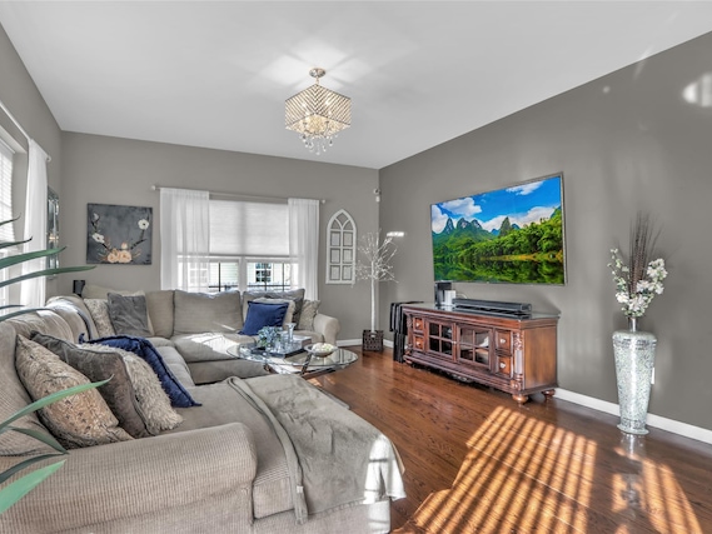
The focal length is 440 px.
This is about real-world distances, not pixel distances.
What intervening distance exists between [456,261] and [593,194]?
1.74 m

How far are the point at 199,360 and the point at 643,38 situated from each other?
4.31 meters

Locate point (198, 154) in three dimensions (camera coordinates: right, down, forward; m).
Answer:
(-2.01, -1.43, 5.49)

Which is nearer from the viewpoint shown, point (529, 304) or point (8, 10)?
point (8, 10)

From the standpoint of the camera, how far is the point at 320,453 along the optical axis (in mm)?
1717

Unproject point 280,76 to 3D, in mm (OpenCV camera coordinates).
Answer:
(-605, -1528, 3484)

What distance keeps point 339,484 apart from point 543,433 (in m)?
2.00

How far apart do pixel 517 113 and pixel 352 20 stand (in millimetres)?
2294

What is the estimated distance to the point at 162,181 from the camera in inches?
208

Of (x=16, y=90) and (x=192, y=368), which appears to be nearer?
(x=16, y=90)

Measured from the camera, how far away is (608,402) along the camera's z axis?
3.56 meters

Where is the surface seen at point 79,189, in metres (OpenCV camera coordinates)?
(-3.16, -0.89, 4.89)

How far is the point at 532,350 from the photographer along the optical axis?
3.83 m

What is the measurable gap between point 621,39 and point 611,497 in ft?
9.45

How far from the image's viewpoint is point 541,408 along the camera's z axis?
3679mm

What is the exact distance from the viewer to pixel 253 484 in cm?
155

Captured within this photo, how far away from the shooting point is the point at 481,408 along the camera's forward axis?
11.9 ft

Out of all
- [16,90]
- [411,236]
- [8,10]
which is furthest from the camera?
[411,236]

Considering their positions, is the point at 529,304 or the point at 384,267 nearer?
the point at 529,304

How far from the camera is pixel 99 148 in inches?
196

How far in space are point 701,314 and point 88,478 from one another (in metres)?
3.60

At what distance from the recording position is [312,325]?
4.98 metres

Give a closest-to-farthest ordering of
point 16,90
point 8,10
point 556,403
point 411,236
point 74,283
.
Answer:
point 8,10 < point 16,90 < point 556,403 < point 74,283 < point 411,236
